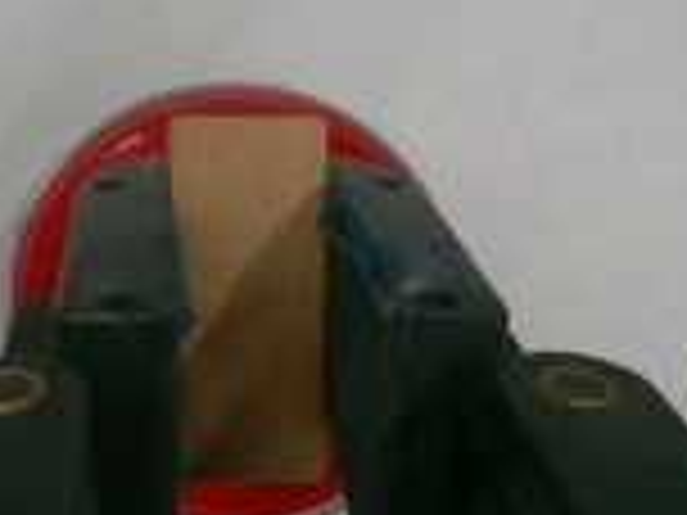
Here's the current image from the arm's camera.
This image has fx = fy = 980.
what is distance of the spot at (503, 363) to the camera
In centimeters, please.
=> Around 8.5 centimeters.
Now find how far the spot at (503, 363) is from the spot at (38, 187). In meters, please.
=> I get 0.125 meters.
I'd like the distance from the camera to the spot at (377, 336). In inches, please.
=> Roughly 3.4 inches from the viewpoint.
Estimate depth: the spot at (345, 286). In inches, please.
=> Roughly 3.8 inches from the viewpoint.
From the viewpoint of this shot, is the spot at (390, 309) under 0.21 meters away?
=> Yep.
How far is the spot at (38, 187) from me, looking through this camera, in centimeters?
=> It's roughly 18.5 centimeters from the lens.
